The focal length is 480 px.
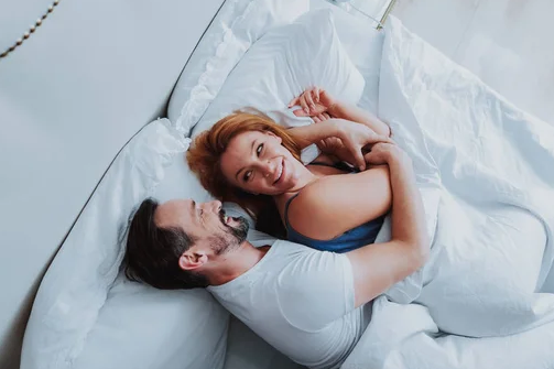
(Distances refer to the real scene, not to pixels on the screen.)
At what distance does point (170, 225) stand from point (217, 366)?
356mm

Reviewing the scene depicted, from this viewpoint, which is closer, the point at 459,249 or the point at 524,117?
the point at 459,249

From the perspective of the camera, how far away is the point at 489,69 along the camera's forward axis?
193 cm

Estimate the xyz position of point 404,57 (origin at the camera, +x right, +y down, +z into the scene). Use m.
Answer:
(0.36, -0.36, 1.35)

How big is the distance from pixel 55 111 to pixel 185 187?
0.37m

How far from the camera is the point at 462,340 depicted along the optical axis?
3.23 ft

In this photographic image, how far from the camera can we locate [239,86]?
1.12 m

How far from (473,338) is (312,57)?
73 cm

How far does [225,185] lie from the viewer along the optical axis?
1.06 metres

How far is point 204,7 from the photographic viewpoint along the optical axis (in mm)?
1052

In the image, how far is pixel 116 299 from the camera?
2.99 ft

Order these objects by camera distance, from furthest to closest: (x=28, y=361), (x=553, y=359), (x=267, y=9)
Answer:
1. (x=267, y=9)
2. (x=553, y=359)
3. (x=28, y=361)

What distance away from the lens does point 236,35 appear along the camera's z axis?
3.82 ft

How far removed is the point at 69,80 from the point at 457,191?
36.3 inches

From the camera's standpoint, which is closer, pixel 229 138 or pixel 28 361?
pixel 28 361

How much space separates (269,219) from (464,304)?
46 centimetres

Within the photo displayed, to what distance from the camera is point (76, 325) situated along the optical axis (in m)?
0.82

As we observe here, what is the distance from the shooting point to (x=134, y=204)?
2.96ft

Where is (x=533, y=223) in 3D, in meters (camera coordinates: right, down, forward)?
(0.57, 0.09, 1.07)

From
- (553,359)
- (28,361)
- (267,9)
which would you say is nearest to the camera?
(28,361)

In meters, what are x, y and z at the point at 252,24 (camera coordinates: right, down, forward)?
(-0.06, -0.40, 1.18)

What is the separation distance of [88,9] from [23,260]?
0.39 meters
